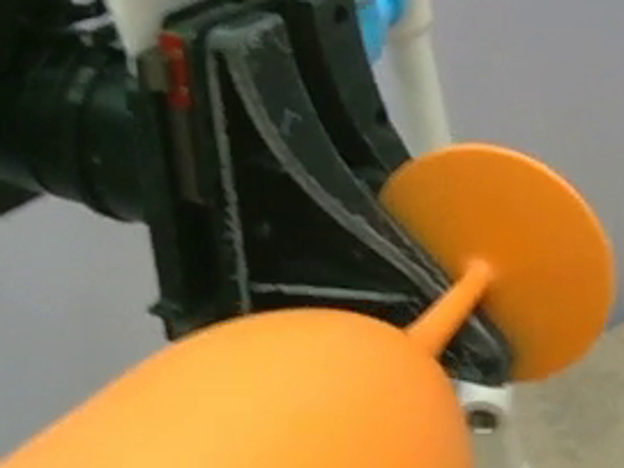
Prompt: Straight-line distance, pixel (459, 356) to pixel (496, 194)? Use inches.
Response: 1.9 inches

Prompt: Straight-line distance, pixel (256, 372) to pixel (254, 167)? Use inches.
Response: 4.3 inches

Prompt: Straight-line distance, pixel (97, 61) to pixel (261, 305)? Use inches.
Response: 3.3 inches

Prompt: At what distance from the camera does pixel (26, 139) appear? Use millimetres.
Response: 315 millimetres

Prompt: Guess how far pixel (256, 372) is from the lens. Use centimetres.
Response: 17.8 centimetres

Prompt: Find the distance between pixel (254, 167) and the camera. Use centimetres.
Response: 27.9 centimetres

